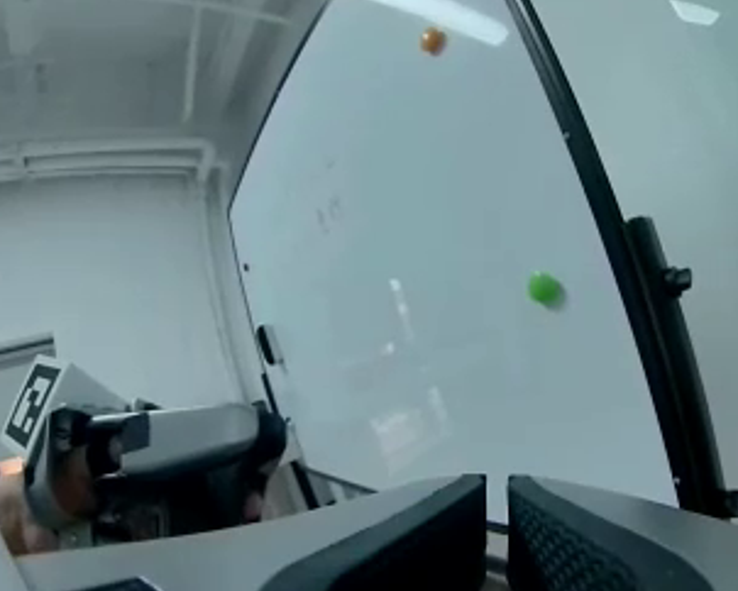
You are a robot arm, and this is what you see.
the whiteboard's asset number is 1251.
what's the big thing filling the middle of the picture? a whiteboard
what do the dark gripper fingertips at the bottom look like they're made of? black rubber or plastic
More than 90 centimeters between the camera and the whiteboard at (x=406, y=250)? no
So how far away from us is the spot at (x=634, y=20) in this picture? 54.6 centimeters
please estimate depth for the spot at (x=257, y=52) 259.0 centimeters
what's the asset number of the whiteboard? the whiteboard's asset number is 1251.
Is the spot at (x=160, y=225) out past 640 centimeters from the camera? no
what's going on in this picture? a tilted view past dark gripper fingers shows a big whiteboard with an orange and a green round thing on it, in a pale room with some equipment at the lower left.
